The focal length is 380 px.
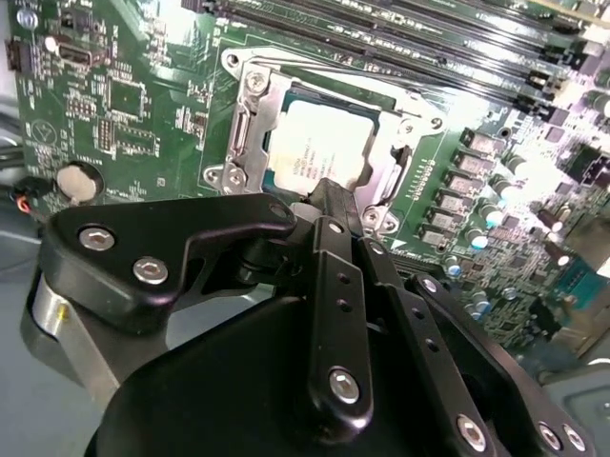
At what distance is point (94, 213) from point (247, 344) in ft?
0.133

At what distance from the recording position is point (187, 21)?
15.6 cm

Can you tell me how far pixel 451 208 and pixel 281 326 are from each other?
0.134 metres

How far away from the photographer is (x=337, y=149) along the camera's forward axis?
0.170m

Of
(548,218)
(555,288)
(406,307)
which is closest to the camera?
(406,307)

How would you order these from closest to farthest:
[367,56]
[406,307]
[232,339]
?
1. [232,339]
2. [406,307]
3. [367,56]

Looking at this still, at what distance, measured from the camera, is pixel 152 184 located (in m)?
0.194

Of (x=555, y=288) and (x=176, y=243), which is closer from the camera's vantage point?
(x=176, y=243)

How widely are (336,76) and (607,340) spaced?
0.604ft

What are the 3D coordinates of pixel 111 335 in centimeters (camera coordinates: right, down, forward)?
(-3.5, 2.0, 6.8)

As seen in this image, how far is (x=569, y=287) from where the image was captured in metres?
0.205

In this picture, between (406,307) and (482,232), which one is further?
(482,232)

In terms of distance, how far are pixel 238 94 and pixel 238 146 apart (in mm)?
23

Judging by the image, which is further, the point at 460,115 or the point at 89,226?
the point at 460,115

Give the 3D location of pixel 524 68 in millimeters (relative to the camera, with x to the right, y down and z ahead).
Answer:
(91, -65, 154)

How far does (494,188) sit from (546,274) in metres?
0.066

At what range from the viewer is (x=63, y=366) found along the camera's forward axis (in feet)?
0.255

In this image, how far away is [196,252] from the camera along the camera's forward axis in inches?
3.47

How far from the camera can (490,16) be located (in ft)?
0.481

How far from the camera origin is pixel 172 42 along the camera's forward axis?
160 millimetres

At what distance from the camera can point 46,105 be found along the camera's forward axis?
0.581 feet

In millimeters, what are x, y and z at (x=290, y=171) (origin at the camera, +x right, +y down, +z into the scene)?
(-6, -26, 178)

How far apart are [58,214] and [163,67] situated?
117 millimetres
